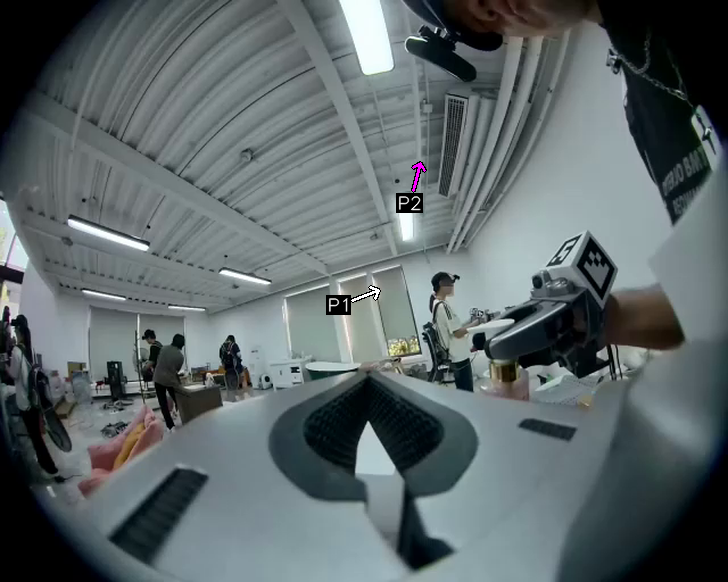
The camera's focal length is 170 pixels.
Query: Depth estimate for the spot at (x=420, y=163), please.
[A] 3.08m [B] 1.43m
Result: [B] 1.43m
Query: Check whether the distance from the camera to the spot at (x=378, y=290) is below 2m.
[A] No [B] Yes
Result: [A] No
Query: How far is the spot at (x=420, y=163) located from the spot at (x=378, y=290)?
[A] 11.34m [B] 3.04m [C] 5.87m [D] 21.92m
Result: [B] 3.04m
